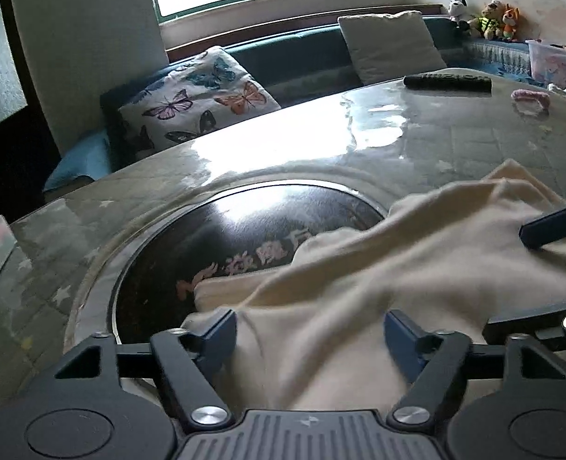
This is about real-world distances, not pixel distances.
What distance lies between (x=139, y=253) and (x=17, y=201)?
2.16 meters

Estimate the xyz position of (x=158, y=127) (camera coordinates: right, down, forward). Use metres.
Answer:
(-0.528, -0.427, 1.352)

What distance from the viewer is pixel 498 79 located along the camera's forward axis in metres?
0.53

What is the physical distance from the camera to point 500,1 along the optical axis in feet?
5.11

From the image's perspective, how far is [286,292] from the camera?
197 millimetres

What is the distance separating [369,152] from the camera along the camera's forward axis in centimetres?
36.2

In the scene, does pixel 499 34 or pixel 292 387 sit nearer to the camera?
pixel 292 387

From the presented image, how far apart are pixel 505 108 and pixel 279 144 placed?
339mm

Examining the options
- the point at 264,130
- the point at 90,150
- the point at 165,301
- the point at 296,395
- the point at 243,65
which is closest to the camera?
the point at 296,395

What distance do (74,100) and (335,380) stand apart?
6.536 ft

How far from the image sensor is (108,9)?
139.1 cm

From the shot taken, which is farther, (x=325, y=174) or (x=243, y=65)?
(x=243, y=65)

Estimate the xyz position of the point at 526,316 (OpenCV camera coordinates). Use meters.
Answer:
(0.099, 0.036, 0.114)

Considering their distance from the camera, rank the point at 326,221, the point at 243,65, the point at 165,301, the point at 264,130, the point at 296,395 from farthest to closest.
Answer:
the point at 243,65
the point at 264,130
the point at 326,221
the point at 165,301
the point at 296,395

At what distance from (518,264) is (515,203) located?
6.6 cm

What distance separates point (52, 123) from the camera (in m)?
1.56

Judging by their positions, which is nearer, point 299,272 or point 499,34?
point 299,272

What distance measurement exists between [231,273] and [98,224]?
220 millimetres

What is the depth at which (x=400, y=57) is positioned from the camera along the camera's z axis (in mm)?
1727

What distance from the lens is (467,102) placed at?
1.482 ft

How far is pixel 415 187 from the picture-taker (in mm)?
285

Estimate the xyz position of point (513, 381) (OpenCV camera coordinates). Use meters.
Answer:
(0.051, 0.034, 0.060)

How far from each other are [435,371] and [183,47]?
223.0 cm
